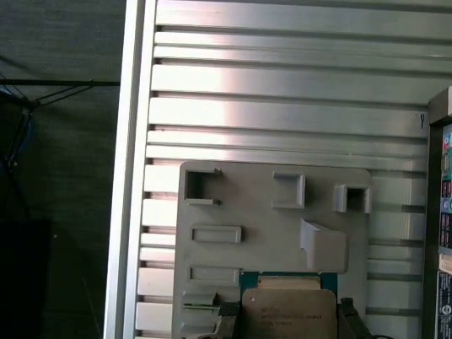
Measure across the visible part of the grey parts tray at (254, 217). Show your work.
Actual span ~ 21.6 cm
Edges: (176, 250), (366, 260)
Span in pixels = sqrt((366 - 176)**2 + (260 - 250)**2) = 190 px
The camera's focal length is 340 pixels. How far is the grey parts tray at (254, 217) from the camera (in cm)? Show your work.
Depth = focal length * actual span / span in pixels = 340 * 21.6 / 190 = 38.7 cm
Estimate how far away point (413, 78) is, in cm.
39.3
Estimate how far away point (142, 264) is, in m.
0.39
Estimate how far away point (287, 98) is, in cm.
39.5
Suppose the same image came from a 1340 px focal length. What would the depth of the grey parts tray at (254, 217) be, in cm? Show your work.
Depth = focal length * actual span / span in pixels = 1340 * 21.6 / 190 = 152.3 cm
